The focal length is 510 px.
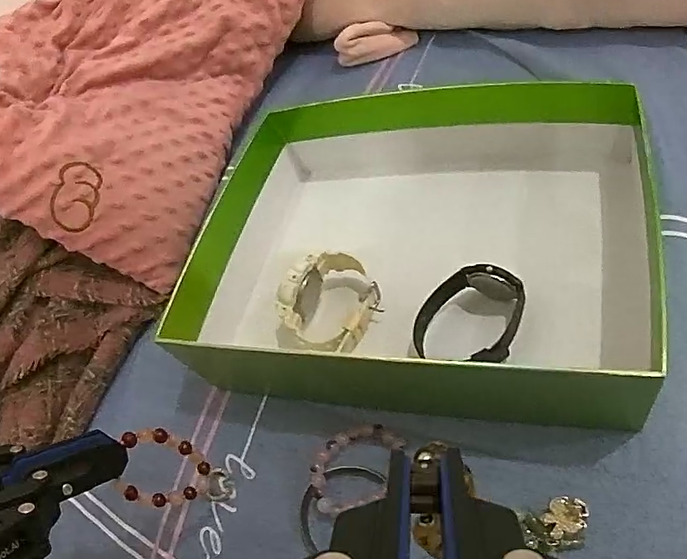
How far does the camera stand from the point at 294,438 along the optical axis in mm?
301

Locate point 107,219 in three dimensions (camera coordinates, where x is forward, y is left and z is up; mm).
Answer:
(379, 192, 52)

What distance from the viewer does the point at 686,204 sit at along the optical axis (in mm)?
286

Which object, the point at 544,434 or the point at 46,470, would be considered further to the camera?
the point at 544,434

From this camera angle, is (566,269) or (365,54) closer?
(566,269)

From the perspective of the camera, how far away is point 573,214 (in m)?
0.31

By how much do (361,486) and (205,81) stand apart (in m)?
0.42

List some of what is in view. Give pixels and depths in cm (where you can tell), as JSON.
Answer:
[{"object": "cream watch", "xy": [319, 301], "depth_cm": 35.0}, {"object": "brown bead bracelet", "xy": [429, 537]}, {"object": "black watch", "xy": [474, 310], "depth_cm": 30.1}, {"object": "gold charm", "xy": [557, 517], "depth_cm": 20.6}, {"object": "green box", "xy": [420, 389], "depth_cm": 24.4}, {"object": "pale pink bead bracelet", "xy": [353, 438]}]

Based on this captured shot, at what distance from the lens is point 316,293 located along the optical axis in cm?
33.8

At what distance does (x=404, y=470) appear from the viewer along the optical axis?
0.350 feet

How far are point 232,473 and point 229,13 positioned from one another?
1.441 ft

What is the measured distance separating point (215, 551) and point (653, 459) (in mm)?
260

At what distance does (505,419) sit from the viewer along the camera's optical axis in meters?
0.25

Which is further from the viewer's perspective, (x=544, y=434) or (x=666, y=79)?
(x=666, y=79)

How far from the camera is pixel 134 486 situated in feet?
0.99

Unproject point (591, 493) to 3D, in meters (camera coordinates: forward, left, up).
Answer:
(0.216, -0.122, -0.106)

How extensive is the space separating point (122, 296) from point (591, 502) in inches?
14.76

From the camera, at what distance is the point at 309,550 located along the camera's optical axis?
255mm
